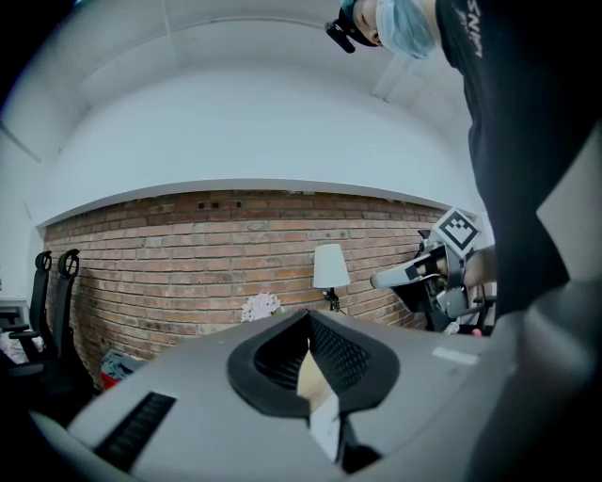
What's the z-distance of the spot at (331, 168) from the camera? In m, please. No need to be exact. Leave out the unit. Answer: 0.66
Report the depth value at the spot at (245, 262). In m, please. No need to be exact. Leave out the unit. Answer: 0.62
What's the distance from my viewpoint to the spot at (334, 237)? In m, please. No need to be exact. Leave out the unit. Answer: 0.75
Is distance camera to the spot at (291, 137) smaller than 0.3 meters? Answer: no
